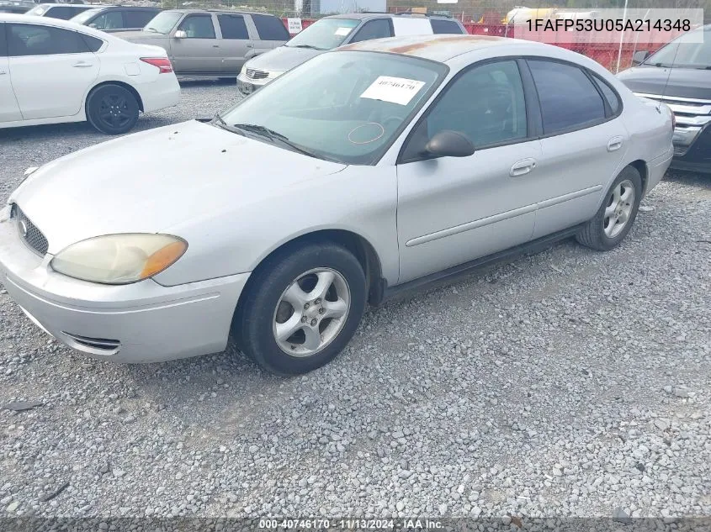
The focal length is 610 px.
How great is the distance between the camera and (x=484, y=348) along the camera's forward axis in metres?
3.46

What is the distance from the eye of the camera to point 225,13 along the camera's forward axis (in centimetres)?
1312

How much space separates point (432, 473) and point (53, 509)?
4.89 feet

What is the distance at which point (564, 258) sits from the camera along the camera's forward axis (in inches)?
185

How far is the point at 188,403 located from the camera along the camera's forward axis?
2912 millimetres

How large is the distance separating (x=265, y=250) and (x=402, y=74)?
1.52m

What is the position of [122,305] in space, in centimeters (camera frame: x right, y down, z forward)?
(-95, 16, 249)

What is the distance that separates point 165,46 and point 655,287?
35.7ft

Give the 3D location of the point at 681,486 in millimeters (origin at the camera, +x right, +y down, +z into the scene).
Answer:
(1355, 915, 2527)

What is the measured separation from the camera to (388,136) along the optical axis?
3236mm

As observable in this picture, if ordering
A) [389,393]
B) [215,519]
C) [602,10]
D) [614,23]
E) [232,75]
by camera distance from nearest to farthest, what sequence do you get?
[215,519], [389,393], [232,75], [614,23], [602,10]

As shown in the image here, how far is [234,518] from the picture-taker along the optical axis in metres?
2.31

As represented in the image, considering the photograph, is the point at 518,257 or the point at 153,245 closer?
the point at 153,245

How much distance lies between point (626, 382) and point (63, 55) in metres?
7.45

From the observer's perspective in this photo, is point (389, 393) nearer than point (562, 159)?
Yes

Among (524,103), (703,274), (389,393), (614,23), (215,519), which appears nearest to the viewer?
(215,519)

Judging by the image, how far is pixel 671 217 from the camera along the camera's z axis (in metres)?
5.68

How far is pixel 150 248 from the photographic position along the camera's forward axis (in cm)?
256

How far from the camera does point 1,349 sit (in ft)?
10.6

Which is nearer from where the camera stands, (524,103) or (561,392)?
(561,392)

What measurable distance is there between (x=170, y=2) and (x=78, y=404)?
29339 millimetres

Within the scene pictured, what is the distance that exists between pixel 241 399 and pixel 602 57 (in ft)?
49.8

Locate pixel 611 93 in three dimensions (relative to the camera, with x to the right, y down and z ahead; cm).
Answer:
(189, -127, 449)
